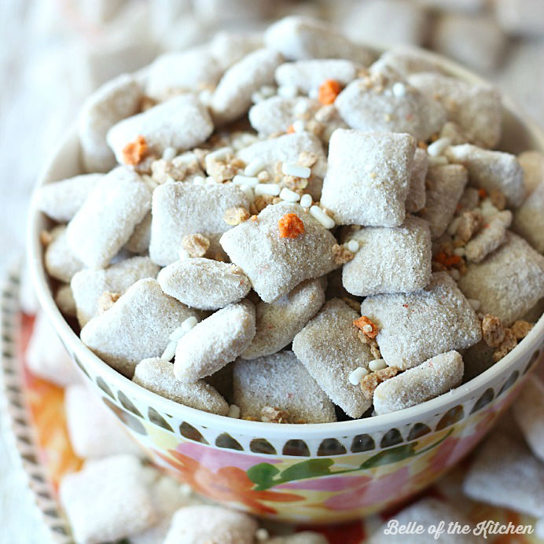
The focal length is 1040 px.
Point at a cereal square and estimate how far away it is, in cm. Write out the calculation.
Position in the image: (279, 251)
Opposite edges: (226, 251), (331, 249)
Size in the image = √((331 − 226)² + (251 − 249)²) = 105 px
Actual size ≈ 2.3 cm
Depth = focal length × actual size ÷ size in the image = 1040 × 2.3 ÷ 105 = 22.8 cm
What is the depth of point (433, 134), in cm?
26.1
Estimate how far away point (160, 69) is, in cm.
28.3
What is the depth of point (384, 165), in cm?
23.1
